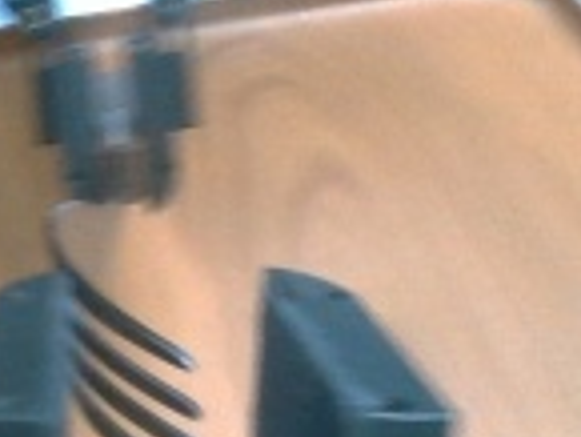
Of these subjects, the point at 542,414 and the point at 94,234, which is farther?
the point at 94,234

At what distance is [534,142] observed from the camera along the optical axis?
0.324 metres

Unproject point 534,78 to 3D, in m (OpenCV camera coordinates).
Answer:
(0.085, -0.050, 0.349)

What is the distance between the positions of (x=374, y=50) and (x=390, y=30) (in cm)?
1.6

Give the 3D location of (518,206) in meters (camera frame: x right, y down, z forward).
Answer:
(0.070, -0.003, 0.301)

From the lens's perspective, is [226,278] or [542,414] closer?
[542,414]

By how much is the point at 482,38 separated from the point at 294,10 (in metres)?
0.072

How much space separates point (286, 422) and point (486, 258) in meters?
0.201

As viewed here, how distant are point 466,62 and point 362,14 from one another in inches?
1.90

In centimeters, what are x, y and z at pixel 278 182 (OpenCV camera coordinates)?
(-0.5, -1.2, 30.2)

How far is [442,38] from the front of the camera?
364 millimetres

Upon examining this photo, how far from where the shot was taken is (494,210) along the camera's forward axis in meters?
0.299

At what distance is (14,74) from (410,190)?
15.7 cm

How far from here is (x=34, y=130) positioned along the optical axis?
314 mm

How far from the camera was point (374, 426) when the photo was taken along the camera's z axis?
7.7 cm

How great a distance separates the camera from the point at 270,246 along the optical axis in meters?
0.282

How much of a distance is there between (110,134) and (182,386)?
8.1cm

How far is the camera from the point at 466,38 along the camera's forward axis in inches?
14.36

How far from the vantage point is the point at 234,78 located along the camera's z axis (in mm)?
341

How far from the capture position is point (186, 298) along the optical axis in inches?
10.38
